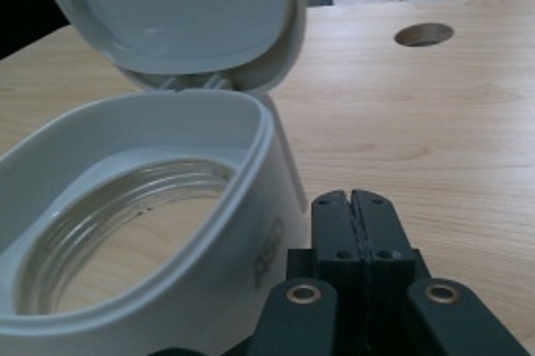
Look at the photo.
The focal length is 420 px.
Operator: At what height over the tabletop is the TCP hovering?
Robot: The drop is 2.8 inches.
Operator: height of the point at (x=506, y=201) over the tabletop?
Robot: It's 0.0 inches up.
